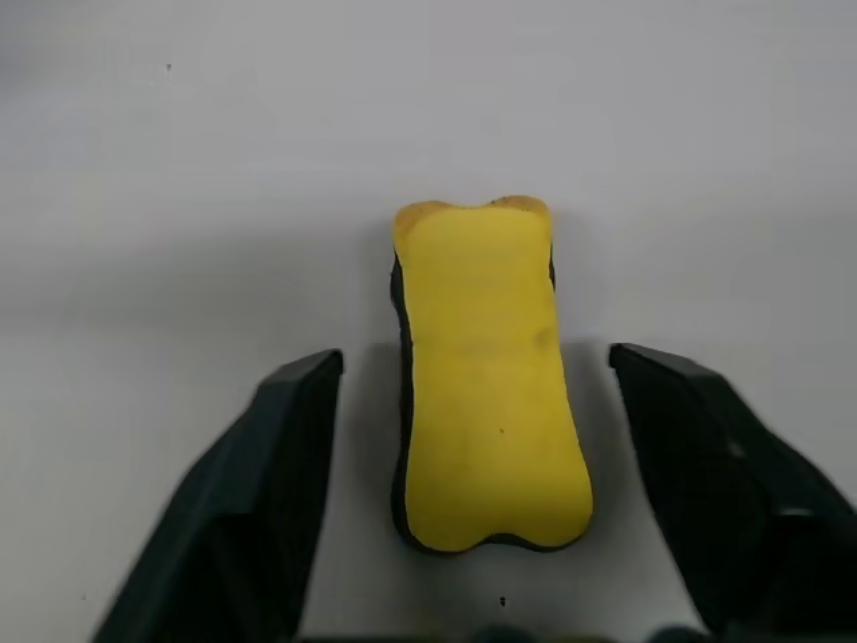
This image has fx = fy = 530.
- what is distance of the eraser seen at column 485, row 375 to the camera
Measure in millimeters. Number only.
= 99
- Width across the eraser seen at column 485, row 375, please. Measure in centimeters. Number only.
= 3.1
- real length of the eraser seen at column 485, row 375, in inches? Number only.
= 2.6
